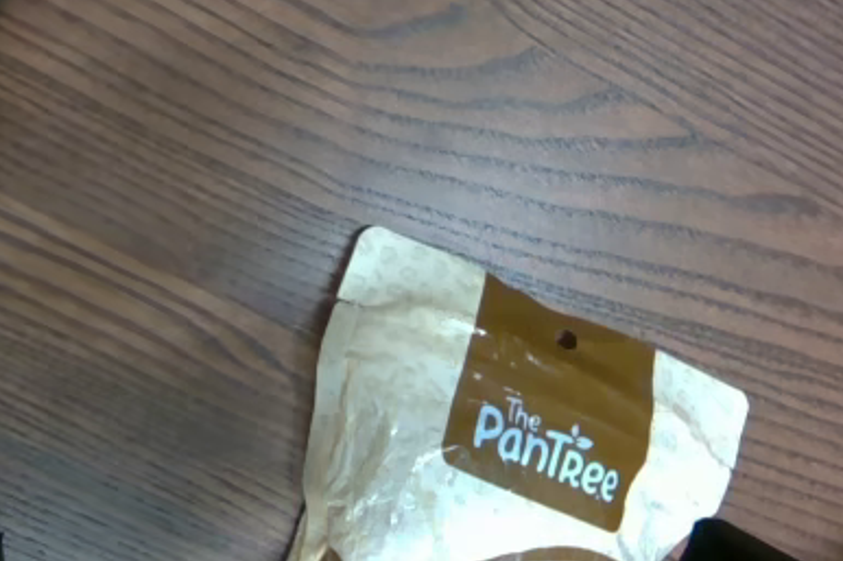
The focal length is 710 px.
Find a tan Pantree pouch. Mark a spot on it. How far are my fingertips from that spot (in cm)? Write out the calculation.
Where the fingertips would meet: at (321, 552), depth ≈ 9.5 cm
Tan Pantree pouch: at (525, 442), depth ≈ 21.4 cm
Ahead = object depth - fingertip depth = 21.4 - 9.5 = 11.9 cm
Right of the fingertips ≈ 6.0 cm
Down from the fingertips ≈ 0.9 cm
Straight-line distance = sqrt(ahead^2 + right^2 + down^2) = sqrt(11.9^2 + 6.0^2 + 0.9^2) = 13.4 cm
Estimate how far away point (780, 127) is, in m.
0.247
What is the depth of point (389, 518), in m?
0.208
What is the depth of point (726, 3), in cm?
24.1
